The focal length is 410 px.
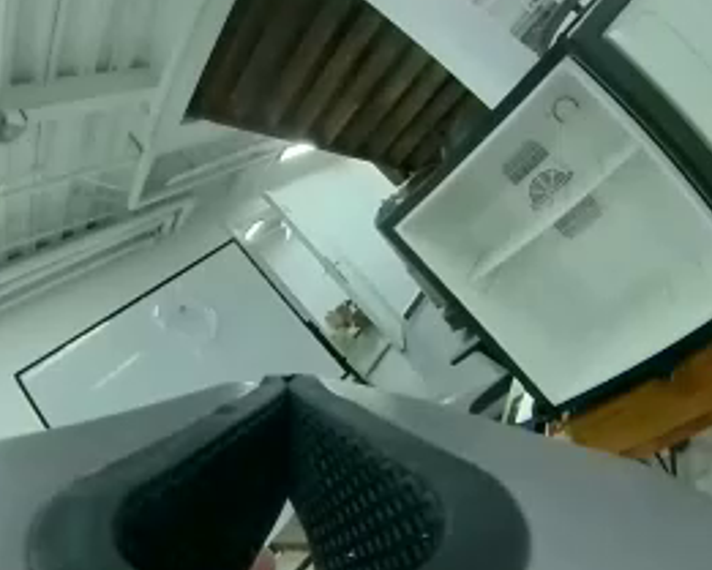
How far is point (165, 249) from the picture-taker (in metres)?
3.508

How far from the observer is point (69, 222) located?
2.693 meters

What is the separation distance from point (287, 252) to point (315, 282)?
39.0 centimetres

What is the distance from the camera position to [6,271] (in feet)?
7.665

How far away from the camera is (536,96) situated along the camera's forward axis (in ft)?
1.646

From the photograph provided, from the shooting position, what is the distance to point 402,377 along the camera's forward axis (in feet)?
13.598

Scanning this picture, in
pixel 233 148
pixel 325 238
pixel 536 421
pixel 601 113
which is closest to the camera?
pixel 601 113

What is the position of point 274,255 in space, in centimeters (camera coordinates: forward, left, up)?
(395.3, 78.6, 27.6)

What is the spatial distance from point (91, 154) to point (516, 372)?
270.2cm

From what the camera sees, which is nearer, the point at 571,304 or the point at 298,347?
the point at 571,304

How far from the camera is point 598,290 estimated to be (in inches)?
30.53

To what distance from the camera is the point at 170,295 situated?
1.817 m

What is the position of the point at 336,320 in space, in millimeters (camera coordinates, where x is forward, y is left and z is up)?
(4035, 179, -342)

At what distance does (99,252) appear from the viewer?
299.7cm

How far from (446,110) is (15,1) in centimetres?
310.7

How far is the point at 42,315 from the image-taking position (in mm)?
2706

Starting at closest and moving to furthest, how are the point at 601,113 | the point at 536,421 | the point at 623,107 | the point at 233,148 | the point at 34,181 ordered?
the point at 623,107 < the point at 601,113 < the point at 536,421 < the point at 34,181 < the point at 233,148

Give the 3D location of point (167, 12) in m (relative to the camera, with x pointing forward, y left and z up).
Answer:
(1.683, 0.972, 1.401)

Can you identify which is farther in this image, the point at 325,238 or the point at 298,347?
the point at 325,238

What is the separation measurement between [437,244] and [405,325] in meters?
3.253

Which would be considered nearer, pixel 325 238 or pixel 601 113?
pixel 601 113

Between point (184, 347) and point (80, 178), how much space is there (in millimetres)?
1559

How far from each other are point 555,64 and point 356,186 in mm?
3727
